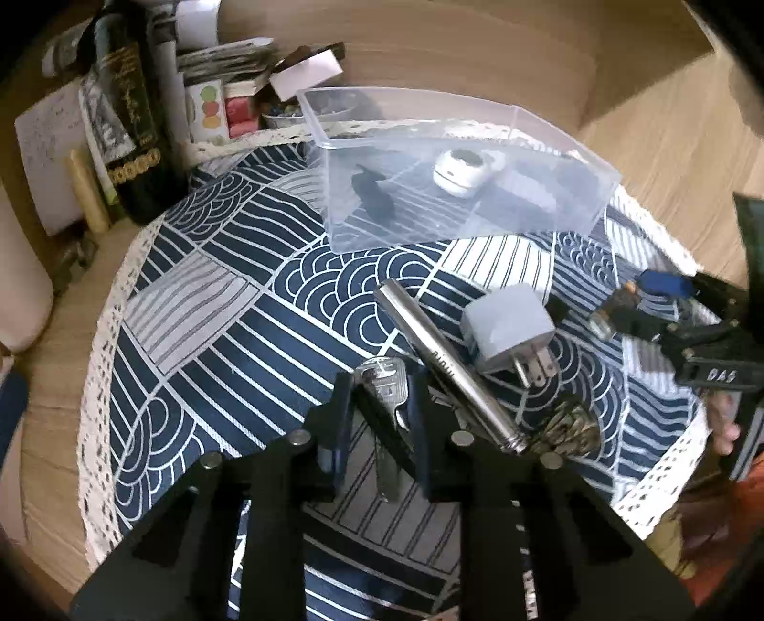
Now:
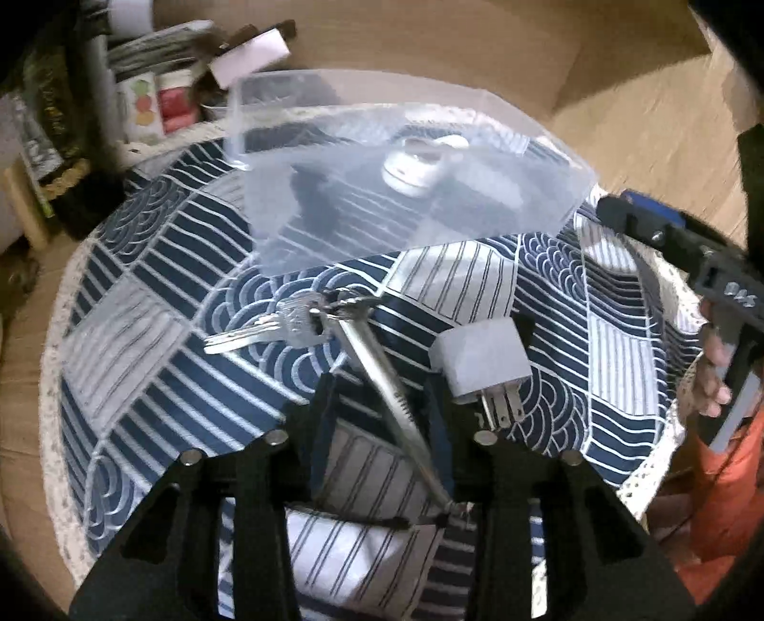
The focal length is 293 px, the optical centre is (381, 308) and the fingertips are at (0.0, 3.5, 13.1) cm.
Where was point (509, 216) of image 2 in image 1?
[544, 215]
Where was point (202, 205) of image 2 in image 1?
[272, 196]
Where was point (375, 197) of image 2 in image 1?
[426, 197]
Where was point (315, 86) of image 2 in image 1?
[364, 104]
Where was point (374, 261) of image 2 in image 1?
[429, 246]
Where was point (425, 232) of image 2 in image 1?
[472, 225]
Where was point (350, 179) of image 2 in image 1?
[404, 181]
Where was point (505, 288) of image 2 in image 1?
[544, 274]
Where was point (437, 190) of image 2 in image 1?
[481, 192]
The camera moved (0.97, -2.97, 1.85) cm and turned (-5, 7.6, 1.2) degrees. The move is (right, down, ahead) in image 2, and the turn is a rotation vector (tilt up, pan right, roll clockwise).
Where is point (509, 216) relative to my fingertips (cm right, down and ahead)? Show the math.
In image 1: (544, 215)
Lens distortion: too large to triangulate
Depth ≈ 18.5 cm
Right of the camera ≈ 9.0 cm
Down from the camera ≈ -6.5 cm
Offset = (right, down, depth) - fingertips = (9.0, -6.5, 18.5) - (0.0, 3.5, 13.1) = (9.0, -10.0, 5.4) cm
Would the fingertips close on that exact spot? no
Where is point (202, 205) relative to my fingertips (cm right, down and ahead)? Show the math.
In image 1: (272, 196)
Lens distortion: too large to triangulate
Depth ≈ 15.9 cm
Right of the camera ≈ -11.9 cm
Down from the camera ≈ -6.8 cm
Offset = (right, down, depth) - fingertips = (-11.9, -6.8, 15.9) - (0.0, 3.5, 13.1) = (-11.9, -10.3, 2.8) cm
Would the fingertips close on that exact spot? no
